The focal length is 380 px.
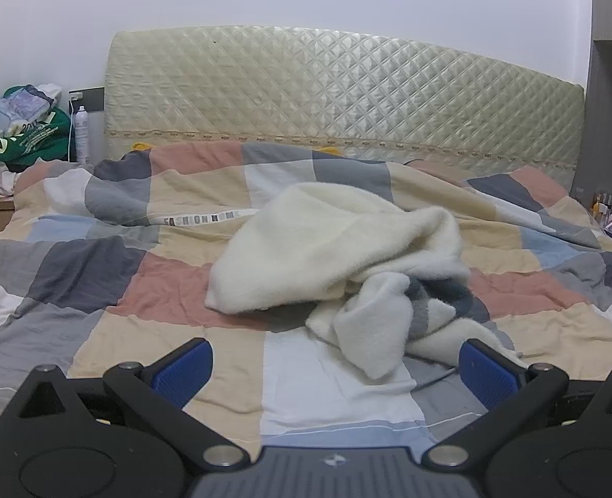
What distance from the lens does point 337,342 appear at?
18.02 inches

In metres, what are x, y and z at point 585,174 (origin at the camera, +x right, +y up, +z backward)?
(1.206, 0.330, -1.320)

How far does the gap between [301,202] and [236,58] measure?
751mm

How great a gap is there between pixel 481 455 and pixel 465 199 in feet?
2.80

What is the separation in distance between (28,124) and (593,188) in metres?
2.25

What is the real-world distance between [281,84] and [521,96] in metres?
0.88

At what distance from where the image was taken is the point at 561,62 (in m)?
1.22

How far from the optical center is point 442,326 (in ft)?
1.44

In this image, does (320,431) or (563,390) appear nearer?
(563,390)

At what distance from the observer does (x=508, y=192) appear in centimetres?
97.7

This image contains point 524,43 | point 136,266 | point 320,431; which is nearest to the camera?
point 320,431

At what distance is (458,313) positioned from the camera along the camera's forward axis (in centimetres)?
44.8

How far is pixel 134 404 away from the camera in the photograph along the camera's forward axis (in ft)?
0.25

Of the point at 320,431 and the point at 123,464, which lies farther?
the point at 320,431

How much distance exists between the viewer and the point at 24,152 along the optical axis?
3.174ft

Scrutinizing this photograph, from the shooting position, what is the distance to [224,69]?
112.6 cm

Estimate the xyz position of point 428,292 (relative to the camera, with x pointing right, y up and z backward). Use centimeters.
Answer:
(15.6, -5.6, -47.0)

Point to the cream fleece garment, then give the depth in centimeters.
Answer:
(338,260), 47.7 centimeters
